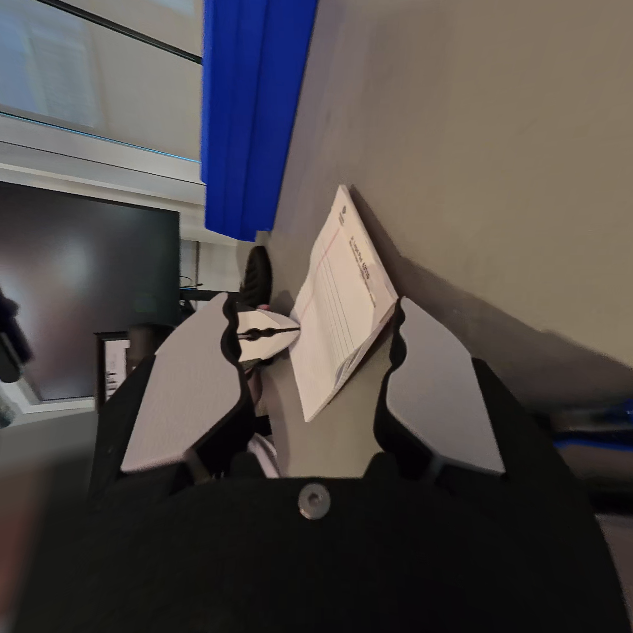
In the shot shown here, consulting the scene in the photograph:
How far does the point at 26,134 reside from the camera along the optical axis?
1993 millimetres

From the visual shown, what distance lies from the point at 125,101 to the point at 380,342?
2.961 metres

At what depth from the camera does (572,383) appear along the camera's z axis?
94mm

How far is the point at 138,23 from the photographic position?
183.0 cm

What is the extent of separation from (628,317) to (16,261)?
2145 mm

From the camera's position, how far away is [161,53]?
1955 millimetres

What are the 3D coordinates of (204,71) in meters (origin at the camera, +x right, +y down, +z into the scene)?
(-0.174, -0.379, 0.411)

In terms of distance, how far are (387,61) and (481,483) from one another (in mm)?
244

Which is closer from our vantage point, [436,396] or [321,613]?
[321,613]

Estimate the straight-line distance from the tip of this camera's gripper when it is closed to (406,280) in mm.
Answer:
62

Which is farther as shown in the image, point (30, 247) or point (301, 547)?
point (30, 247)

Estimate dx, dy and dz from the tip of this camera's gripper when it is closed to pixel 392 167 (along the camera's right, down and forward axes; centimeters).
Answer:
(5.1, -8.8, 3.4)

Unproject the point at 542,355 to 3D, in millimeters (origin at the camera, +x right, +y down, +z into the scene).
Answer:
(86, 15, 102)

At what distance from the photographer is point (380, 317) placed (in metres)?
0.178

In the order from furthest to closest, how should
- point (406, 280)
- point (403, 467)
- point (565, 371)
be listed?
point (406, 280)
point (565, 371)
point (403, 467)

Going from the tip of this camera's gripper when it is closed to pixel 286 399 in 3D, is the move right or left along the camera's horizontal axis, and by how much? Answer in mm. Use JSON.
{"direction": "left", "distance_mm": 41}

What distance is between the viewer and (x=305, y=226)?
311mm

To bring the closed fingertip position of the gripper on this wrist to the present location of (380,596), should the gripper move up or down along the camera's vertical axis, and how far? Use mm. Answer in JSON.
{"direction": "down", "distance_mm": 51}

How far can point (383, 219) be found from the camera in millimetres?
184

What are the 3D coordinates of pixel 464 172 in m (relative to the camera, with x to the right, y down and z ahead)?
(0.073, -0.070, 0.130)

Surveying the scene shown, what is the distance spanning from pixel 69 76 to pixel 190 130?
0.797 metres

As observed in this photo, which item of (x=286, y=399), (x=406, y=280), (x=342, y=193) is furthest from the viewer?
(x=286, y=399)

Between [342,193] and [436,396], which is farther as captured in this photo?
[342,193]

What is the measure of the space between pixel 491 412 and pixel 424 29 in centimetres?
20.8

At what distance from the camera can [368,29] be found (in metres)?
0.201

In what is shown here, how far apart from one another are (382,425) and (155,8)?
2.964m

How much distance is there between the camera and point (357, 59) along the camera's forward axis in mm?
213
